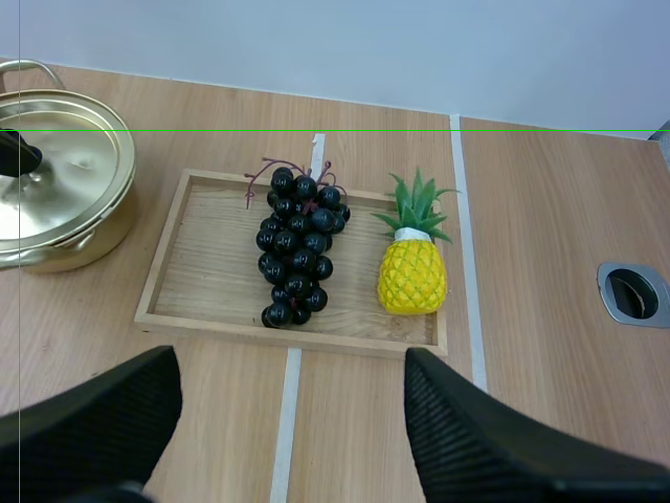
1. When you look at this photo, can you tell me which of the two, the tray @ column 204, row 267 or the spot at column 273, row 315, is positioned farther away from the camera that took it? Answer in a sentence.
From the camera's viewpoint, the farther of the tray @ column 204, row 267 and the spot at column 273, row 315 is the tray @ column 204, row 267.
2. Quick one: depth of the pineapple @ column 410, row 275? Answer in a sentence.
The range from the camera to the pineapple @ column 410, row 275 is 0.326 metres.
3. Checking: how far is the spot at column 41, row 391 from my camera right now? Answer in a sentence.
Relative to the camera, the spot at column 41, row 391 sits at a depth of 0.319 metres.
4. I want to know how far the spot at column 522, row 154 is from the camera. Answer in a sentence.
In camera coordinates, the spot at column 522, row 154 has a depth of 0.487 metres.
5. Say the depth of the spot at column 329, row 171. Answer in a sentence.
The spot at column 329, row 171 lies at roughly 0.448 metres from the camera.
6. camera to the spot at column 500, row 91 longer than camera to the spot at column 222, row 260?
Yes.
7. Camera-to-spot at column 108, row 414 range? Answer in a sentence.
The z-distance from the camera to the spot at column 108, row 414 is 0.081 metres.
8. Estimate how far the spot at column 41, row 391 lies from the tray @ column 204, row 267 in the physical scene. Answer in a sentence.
A string stretched from the tray @ column 204, row 267 to the spot at column 41, row 391 would measure 0.158 metres.
